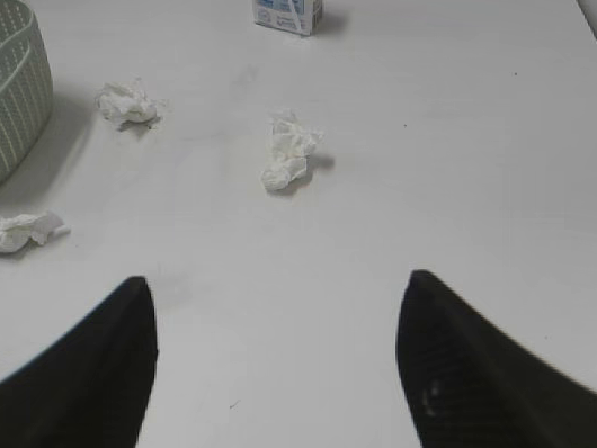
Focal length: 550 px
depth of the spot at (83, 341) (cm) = 9.0
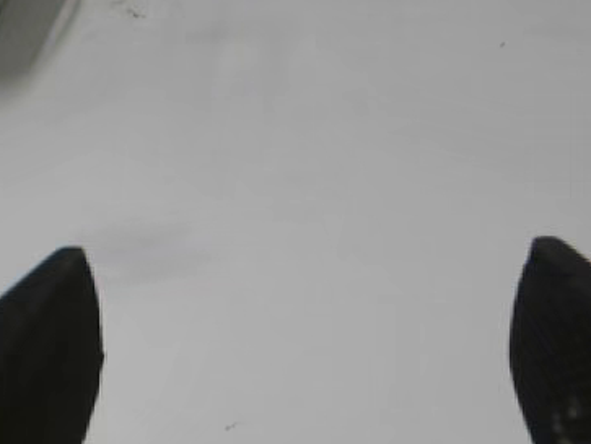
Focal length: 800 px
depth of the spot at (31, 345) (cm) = 9.6
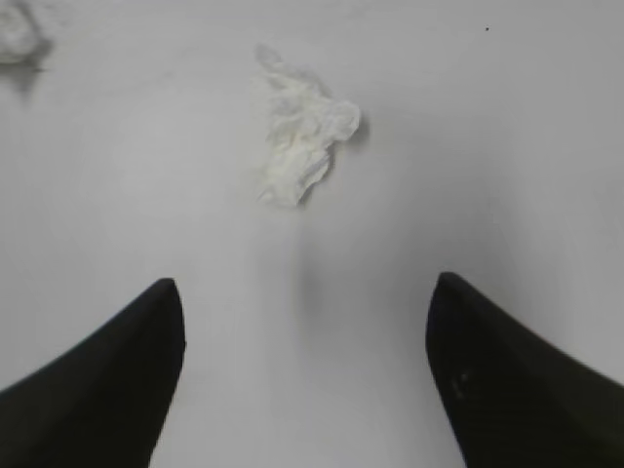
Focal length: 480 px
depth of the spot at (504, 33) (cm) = 22.5
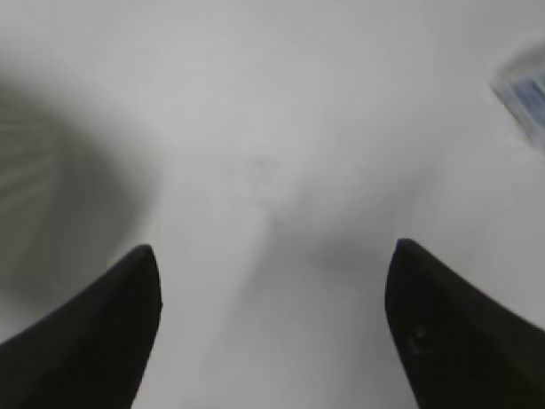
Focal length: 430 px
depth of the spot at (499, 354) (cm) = 7.0
